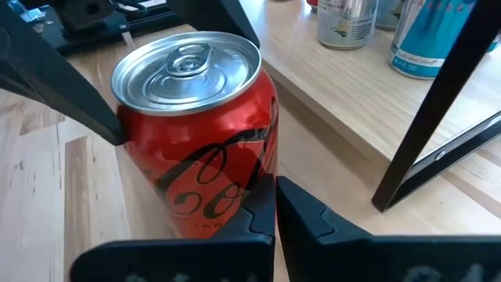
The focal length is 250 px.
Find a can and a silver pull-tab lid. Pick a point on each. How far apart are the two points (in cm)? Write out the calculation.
Can: at (193, 87), depth ≈ 8.7 cm
Silver pull-tab lid: at (189, 59), depth ≈ 9.6 cm
Gap across the image ≈ 1.3 cm
Depth gap = 9.6 - 8.7 = 0.9 cm
Total distance = √(gap across the image² + depth gap²) = √(1.3² + 0.9²) = 1.6 cm
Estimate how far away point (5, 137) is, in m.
0.265
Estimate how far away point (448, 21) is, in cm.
17.2
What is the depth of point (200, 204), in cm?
10.6
